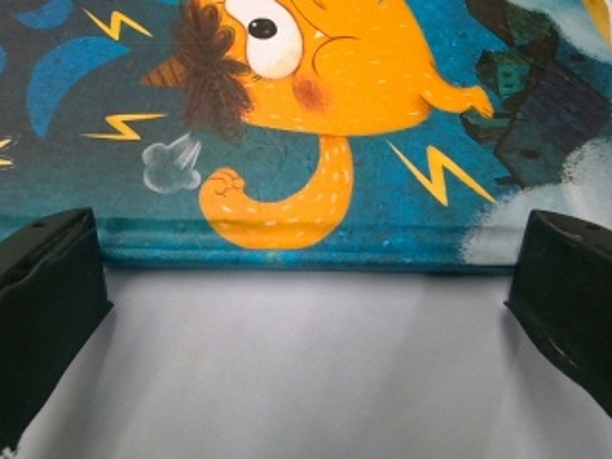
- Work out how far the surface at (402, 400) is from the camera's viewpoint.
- 0.089 m
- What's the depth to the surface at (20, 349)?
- 0.058 m
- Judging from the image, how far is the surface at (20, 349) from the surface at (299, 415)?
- 0.053 m
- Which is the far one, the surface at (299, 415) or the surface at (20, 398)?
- the surface at (299, 415)
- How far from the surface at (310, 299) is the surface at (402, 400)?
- 0.029 m
